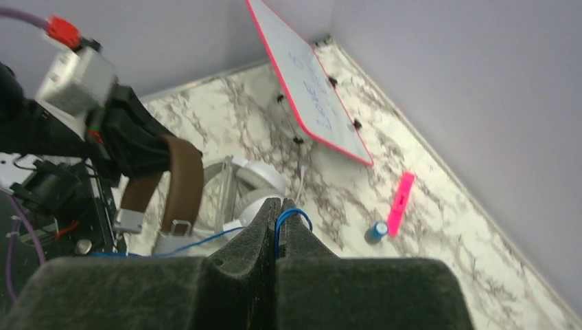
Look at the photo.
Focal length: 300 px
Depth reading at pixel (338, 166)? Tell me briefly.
Close to 70.2 cm.
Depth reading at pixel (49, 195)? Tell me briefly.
Close to 49.0 cm.
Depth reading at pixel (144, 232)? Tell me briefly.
Close to 59.4 cm.
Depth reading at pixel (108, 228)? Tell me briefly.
Close to 59.6 cm.
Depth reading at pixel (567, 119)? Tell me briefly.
Close to 46.4 cm.
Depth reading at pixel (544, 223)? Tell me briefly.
Close to 56.6 cm.
